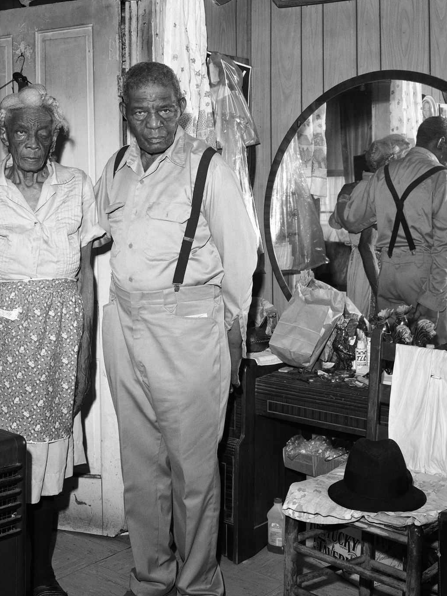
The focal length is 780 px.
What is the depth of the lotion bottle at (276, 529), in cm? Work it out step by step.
Edge pixels: (275, 498), (276, 553)
Real size ~ 24.8 cm
Apparent size = sqrt((276 - 275)**2 + (553 - 498)**2) = 55 px
Depth = focal length * real size / apparent size = 780 * 24.8 / 55 = 351.7 cm
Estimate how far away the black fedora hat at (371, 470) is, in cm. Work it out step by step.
Edge pixels: (327, 493), (424, 493)
Real size ~ 30.6 cm
Apparent size = 424 - 327 = 97 px
Depth = focal length * real size / apparent size = 780 * 30.6 / 97 = 246.1 cm
